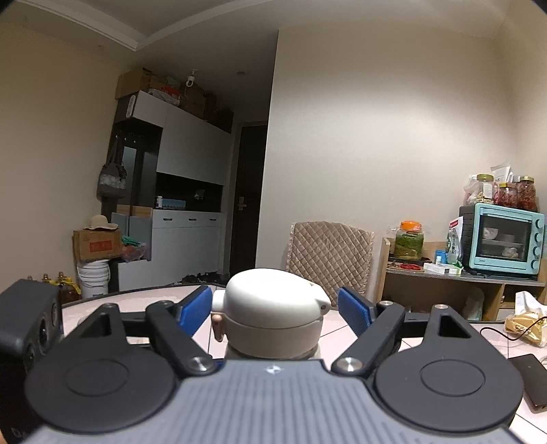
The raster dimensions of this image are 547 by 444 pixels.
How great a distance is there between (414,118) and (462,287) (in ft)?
3.152

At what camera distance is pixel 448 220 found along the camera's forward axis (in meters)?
1.141

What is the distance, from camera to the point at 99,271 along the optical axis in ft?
5.660

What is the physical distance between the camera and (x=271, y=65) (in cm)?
203.7

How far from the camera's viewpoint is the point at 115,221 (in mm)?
2199

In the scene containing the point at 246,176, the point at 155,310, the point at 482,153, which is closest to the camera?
the point at 155,310

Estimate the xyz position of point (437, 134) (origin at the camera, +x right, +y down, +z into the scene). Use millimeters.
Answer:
(907, -536, 1147)

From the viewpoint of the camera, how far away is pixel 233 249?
3349mm

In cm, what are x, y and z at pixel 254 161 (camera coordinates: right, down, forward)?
(-26.7, -89.4, 321.4)

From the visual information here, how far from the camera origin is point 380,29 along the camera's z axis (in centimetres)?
121.3

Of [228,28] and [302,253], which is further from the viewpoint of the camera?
[228,28]

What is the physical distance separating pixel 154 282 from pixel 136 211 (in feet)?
2.355

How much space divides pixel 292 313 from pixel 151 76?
2.587m

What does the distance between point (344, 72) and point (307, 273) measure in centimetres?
123.6

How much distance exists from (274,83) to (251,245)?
210.2 cm

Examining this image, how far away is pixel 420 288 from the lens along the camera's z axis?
3.623 ft

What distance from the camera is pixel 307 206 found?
1451 millimetres

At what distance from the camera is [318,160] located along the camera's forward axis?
1.419 metres

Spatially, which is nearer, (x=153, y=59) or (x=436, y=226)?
(x=436, y=226)

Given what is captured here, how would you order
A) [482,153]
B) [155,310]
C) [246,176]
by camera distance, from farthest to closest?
[246,176], [482,153], [155,310]

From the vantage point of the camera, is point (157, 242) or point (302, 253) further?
point (157, 242)

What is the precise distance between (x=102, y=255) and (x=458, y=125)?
270.0 centimetres

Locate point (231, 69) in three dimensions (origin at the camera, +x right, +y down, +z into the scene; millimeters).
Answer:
(-438, -1590, 2142)
